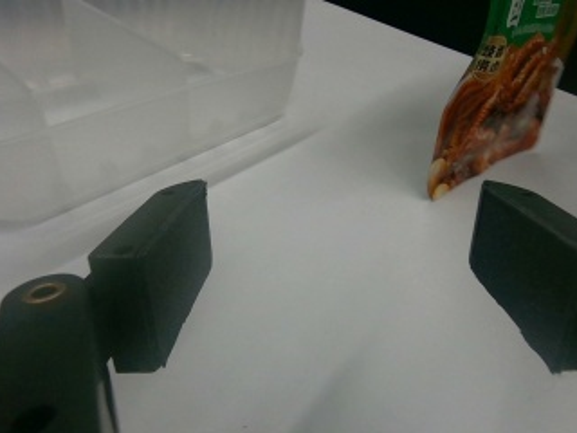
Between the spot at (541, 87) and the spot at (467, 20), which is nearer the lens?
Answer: The spot at (541, 87) is nearer.
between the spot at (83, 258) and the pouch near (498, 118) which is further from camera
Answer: My answer is the pouch near (498, 118).
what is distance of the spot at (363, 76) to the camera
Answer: Around 0.42 meters.
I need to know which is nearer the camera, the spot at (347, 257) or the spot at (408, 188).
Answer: I'd say the spot at (347, 257).
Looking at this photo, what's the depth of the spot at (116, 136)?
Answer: The depth is 0.20 meters.
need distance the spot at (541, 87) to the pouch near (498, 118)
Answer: Approximately 0.06 meters.
